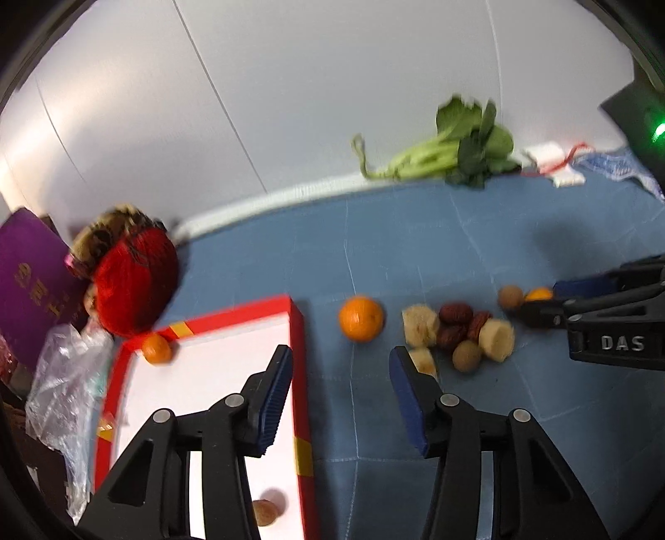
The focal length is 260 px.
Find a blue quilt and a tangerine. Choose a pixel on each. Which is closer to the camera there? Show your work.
Blue quilt: pixel (416, 249), depth: about 24.1 cm
Tangerine: pixel (360, 318), depth: about 18.8 cm
Compare the depths: 18.8 < 24.1
Closer: tangerine
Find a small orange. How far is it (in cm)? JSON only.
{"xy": [156, 349], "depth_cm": 21.8}
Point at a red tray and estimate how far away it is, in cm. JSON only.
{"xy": [297, 332], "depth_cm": 20.1}
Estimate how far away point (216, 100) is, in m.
0.254
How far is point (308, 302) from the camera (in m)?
0.237
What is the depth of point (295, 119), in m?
0.291
